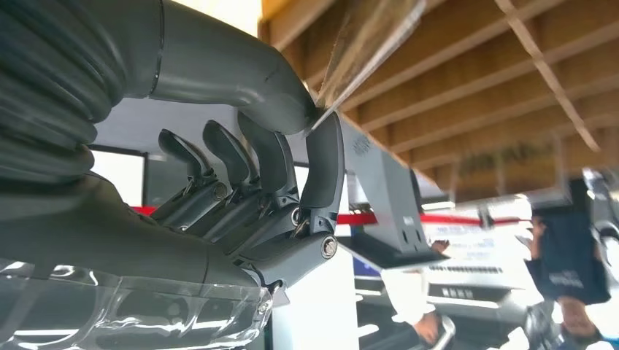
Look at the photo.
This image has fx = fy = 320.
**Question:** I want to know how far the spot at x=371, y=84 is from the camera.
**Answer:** 16 cm

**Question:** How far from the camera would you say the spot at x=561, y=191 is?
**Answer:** 14 cm

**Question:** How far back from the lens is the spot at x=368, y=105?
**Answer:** 19 cm

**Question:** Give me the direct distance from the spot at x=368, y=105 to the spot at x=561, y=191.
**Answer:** 11 cm

